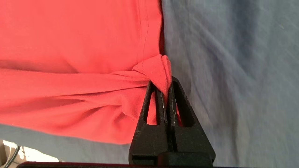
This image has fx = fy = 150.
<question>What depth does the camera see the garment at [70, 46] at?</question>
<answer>Approximately 15.9 centimeters</answer>
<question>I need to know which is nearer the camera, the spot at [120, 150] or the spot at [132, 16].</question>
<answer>The spot at [132, 16]</answer>
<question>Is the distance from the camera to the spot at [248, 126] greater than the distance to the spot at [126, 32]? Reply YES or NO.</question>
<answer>NO</answer>
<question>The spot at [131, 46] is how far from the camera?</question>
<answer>Approximately 14.4 centimeters</answer>
